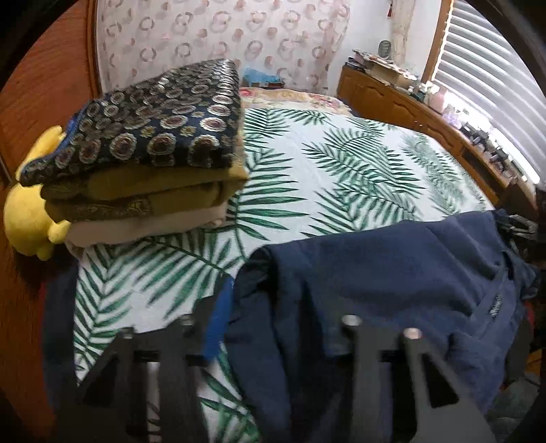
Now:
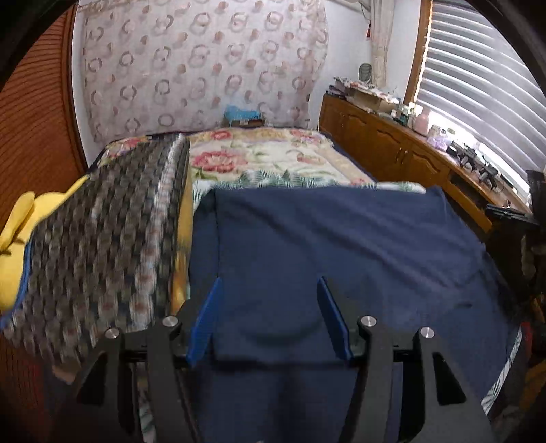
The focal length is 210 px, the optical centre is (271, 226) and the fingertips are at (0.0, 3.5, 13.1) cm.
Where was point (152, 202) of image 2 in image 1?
[218, 81]
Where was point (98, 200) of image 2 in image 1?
[163, 78]
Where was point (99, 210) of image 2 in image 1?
[165, 82]
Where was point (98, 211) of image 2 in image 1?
[165, 82]
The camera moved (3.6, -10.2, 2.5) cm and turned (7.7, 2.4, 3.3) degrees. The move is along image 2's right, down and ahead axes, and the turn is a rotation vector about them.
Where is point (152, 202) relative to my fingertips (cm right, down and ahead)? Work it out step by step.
Match in image 1: (218, 81)
Lens distortion: too large to triangulate
Depth by eye ≈ 16.0 cm
Right of the camera ≈ -10.3 cm
Down from the camera ≈ -2.0 cm
Offset = (right, down, depth) - fingertips = (-10.3, -2.0, 16.0) - (0.0, 3.5, 13.1) = (-10.3, -5.5, 2.9) cm
Between the fingers? no
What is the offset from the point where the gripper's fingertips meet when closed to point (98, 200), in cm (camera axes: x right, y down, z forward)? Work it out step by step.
Match in image 1: (163, 78)
Lens distortion: too large to triangulate
Depth by eye ≈ 14.9 cm
Right of the camera ≈ -16.5 cm
Down from the camera ≈ -2.5 cm
Offset = (right, down, depth) - fingertips = (-16.5, -2.5, 14.9) - (0.0, 3.5, 13.1) = (-16.5, -6.0, 1.8) cm
Between the fingers? no
